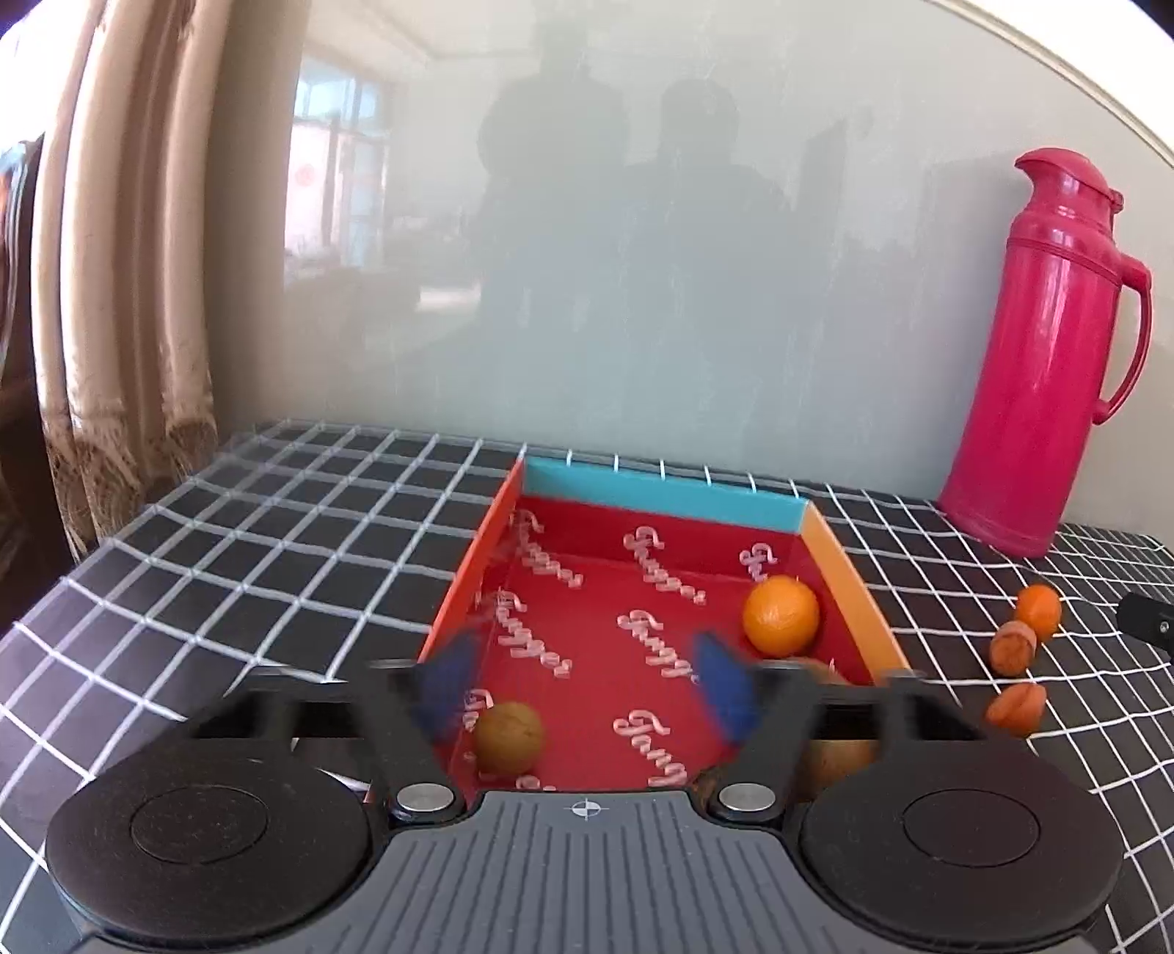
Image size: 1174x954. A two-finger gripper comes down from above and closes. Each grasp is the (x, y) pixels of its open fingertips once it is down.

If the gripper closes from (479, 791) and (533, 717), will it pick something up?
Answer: Yes

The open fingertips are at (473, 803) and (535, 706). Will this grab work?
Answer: Yes

